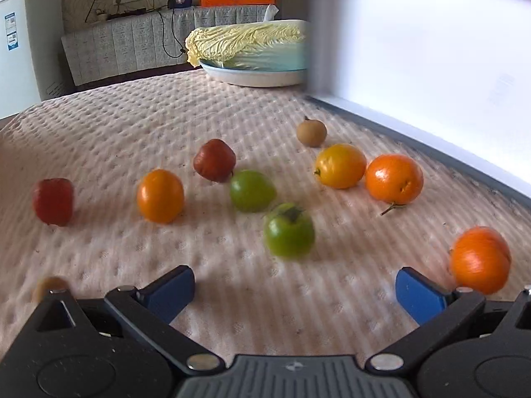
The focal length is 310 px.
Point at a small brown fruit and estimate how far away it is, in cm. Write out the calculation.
Pixel: (311, 132)
Edges: (306, 146), (315, 119)
Span in pixels = √((315 − 306)² + (146 − 119)²) = 28 px
True span ≈ 2.0 cm
Depth = focal length × true span / span in pixels = 310 × 2.0 / 28 = 22.1 cm
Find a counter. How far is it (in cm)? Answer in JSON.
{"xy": [130, 132], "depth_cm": 24.0}
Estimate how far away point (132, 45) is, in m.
1.406
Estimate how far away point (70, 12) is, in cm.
134.5
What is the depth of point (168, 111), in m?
0.278
